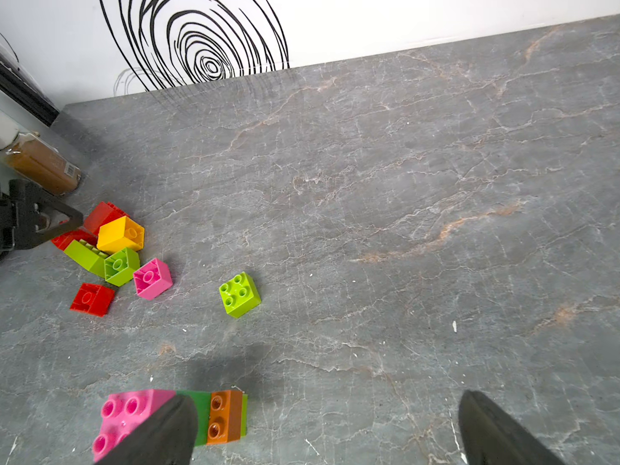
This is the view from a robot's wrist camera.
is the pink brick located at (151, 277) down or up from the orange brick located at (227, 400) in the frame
up
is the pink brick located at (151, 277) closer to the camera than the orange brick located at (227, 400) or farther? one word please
farther
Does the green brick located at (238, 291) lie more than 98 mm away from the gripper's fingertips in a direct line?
yes
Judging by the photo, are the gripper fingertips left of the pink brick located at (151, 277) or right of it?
right
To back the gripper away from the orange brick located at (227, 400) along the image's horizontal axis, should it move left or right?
right
